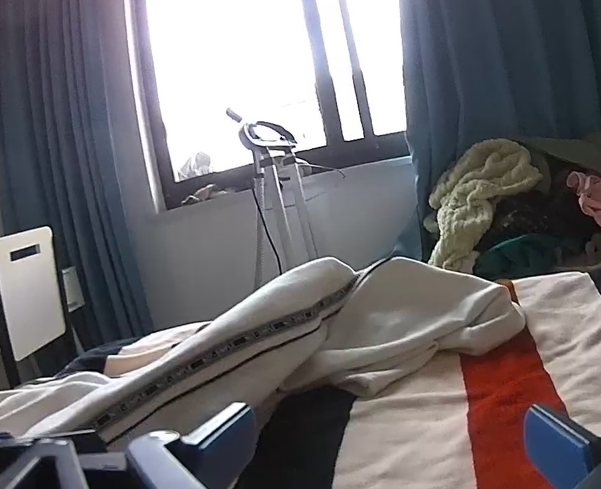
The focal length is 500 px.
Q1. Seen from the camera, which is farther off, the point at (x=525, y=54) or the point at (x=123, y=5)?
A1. the point at (x=123, y=5)

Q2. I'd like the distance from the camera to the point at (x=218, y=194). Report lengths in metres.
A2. 1.95m

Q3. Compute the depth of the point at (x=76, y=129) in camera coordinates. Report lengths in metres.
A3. 1.92m

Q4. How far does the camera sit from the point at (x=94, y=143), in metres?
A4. 1.93m

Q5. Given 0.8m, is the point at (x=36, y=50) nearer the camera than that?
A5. no

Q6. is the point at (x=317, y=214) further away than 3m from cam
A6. no

